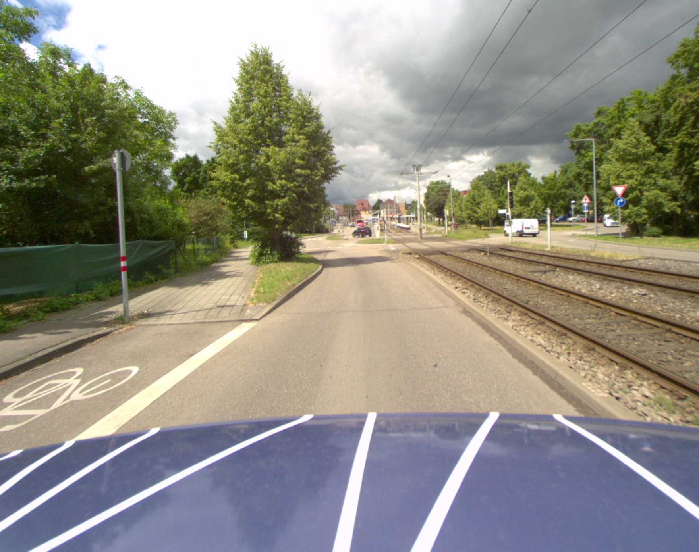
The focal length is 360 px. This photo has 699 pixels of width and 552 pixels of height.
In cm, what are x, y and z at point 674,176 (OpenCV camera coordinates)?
(2551, -774, 2591)

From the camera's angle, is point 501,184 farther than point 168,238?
Yes

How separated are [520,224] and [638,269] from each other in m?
26.2

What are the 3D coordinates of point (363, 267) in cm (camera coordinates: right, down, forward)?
(69, -41, 1587)

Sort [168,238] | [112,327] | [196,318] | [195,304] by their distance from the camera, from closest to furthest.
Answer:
[112,327] → [196,318] → [195,304] → [168,238]

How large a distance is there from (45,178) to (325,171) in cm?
952

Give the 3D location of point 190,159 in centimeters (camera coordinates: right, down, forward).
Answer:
(-2162, -1612, 4982)

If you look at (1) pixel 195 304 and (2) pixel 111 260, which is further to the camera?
(2) pixel 111 260

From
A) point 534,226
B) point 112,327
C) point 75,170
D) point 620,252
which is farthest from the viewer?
point 534,226

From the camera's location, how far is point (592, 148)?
32159 mm

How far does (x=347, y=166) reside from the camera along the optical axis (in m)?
16.9

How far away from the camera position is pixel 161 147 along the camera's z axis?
17414 mm

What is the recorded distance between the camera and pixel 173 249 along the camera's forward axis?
12.4 metres

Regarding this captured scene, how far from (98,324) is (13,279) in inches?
56.4

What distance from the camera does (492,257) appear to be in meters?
17.3

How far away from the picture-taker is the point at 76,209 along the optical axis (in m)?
10.0

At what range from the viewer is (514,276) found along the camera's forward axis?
10.7m

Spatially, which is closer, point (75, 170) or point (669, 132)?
point (75, 170)

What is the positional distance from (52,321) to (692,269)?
51.6 ft

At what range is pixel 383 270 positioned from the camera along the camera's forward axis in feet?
46.9

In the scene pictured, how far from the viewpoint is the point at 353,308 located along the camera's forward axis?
7.82m

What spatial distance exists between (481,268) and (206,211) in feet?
70.1

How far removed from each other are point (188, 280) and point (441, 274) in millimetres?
8572
